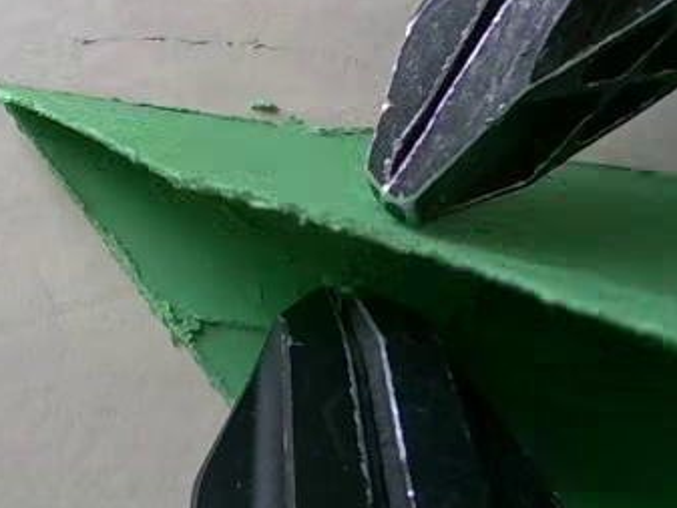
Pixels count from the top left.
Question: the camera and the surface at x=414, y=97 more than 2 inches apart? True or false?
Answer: true

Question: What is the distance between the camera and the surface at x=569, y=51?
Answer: approximately 0.082 meters

